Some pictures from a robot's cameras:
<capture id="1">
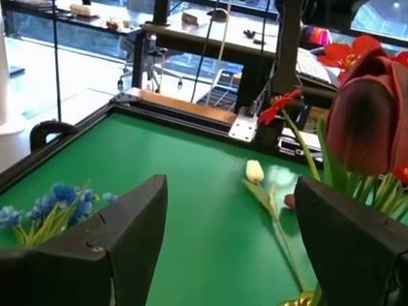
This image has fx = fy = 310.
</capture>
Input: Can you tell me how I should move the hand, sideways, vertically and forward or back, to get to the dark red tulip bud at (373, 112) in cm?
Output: right by 4.6 cm / up by 2.7 cm / forward by 0.4 cm
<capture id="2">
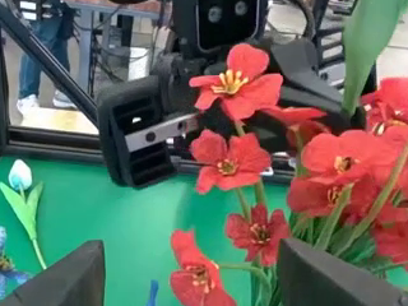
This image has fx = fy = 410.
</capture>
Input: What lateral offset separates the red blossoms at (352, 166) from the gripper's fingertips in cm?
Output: right by 6.8 cm
